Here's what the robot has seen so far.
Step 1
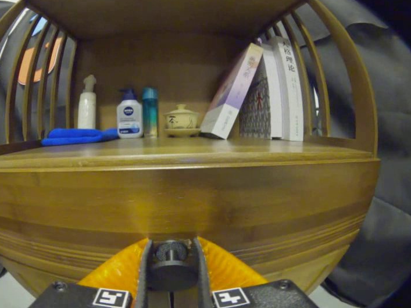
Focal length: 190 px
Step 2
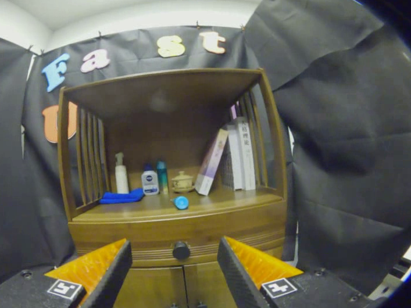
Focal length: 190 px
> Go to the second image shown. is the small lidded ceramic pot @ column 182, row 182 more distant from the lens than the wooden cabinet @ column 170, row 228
Yes.
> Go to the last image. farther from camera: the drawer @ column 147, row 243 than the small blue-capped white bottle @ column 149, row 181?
No.
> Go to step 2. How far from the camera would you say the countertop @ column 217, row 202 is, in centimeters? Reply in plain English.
48.5 centimeters.
